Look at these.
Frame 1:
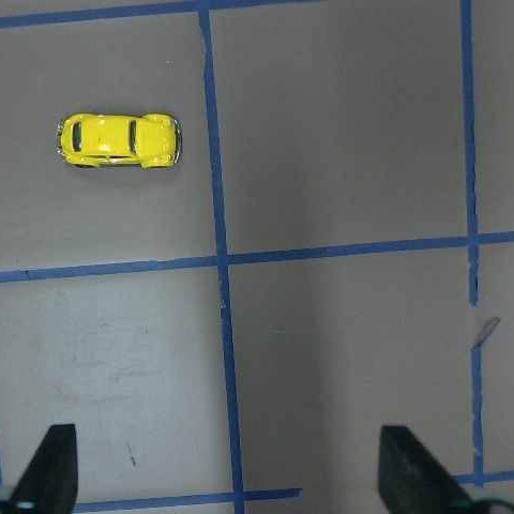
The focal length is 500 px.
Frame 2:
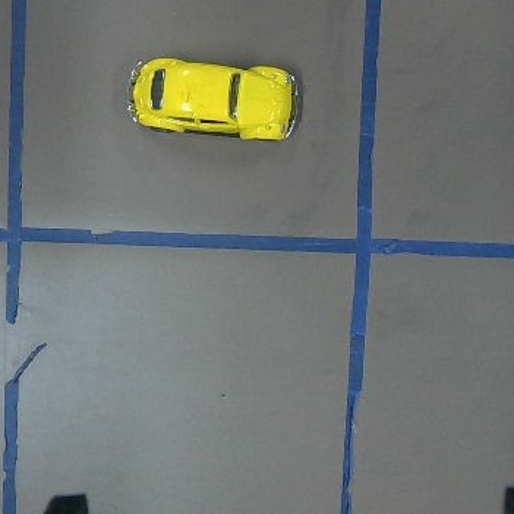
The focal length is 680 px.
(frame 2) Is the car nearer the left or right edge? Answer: Left.
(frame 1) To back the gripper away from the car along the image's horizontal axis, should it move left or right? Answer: Right.
